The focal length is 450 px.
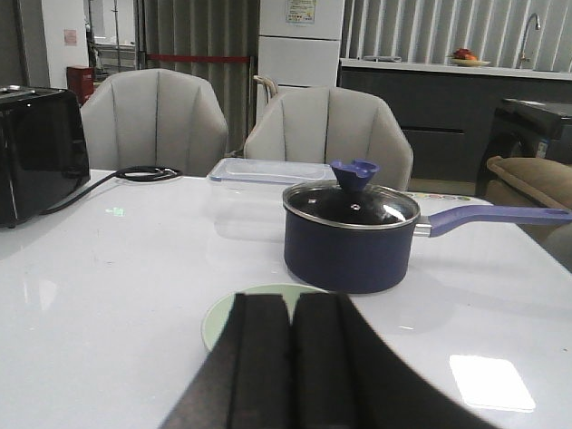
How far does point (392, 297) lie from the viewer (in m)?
0.534

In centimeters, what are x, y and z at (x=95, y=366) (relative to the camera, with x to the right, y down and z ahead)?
(-16.6, 13.3, 39.5)

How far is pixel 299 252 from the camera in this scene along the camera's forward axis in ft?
1.774

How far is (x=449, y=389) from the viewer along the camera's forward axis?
39.7cm

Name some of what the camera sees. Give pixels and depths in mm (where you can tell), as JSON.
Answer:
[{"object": "long handle", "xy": [500, 217], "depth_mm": 543}, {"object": "green bowl", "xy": [218, 319]}]

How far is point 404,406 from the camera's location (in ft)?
0.241

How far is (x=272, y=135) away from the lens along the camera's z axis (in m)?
1.319

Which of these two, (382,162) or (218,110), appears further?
(218,110)

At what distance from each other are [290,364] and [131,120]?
1.590 meters

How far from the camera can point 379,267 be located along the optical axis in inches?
20.47

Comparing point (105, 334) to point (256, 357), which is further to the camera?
point (105, 334)

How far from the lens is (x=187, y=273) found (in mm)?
556

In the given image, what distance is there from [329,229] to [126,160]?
4.100 ft

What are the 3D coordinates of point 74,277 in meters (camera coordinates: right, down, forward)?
(-0.249, 0.074, 0.530)

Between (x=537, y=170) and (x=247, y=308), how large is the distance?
5.396 ft

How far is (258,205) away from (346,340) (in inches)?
27.77

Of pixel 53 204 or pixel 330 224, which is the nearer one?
pixel 330 224

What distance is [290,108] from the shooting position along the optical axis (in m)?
1.341
